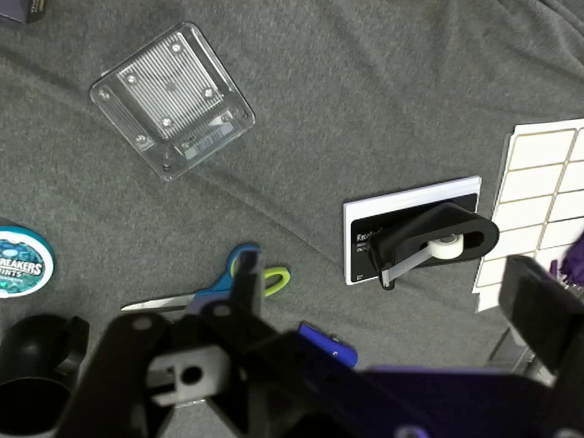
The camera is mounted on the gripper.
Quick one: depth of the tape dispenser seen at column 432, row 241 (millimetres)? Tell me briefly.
Close to 533 mm.

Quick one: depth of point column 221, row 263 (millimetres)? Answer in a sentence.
Its depth is about 552 mm.

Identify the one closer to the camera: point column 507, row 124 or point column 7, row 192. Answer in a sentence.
Point column 7, row 192 is nearer.

